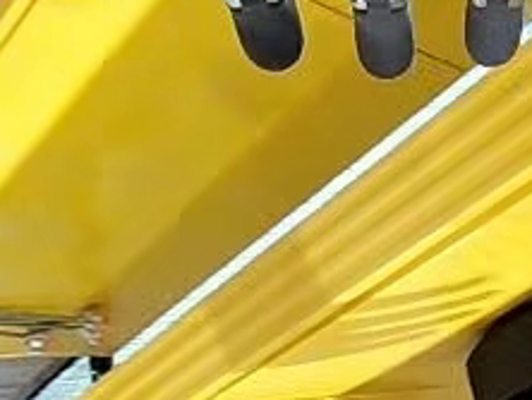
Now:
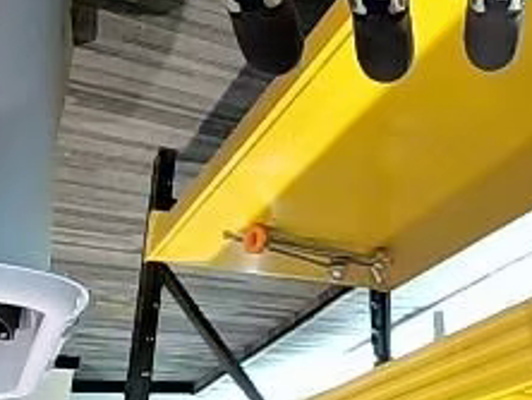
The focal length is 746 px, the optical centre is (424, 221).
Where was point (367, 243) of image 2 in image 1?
[75, 301]
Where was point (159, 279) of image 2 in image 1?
out of view
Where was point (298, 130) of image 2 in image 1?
out of view
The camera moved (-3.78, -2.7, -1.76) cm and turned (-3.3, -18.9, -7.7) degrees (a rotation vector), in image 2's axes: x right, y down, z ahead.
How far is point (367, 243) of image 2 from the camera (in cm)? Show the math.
In image 1: (75, 301)
Lens distortion: small
Corrected for the turn = (75, 301) rotated by (3.3, 18.9, 7.7) degrees = (339, 225)
Disparity in x = 339 - 367 = -28 px
Pixels from centre = 339 - 424 = -85 px
Depth = (focal length · move right - pixels from centre · move ahead) / disparity = (746 · (-3.78) - (-85) · (-1.76)) / (-28) = (-2819.88 - 149.6) / (-28) = -2969.48 / (-28) = 106.1 cm
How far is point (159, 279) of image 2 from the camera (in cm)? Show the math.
In image 1: out of view, so can't triangulate
Depth by eye ≈ 100.5 cm
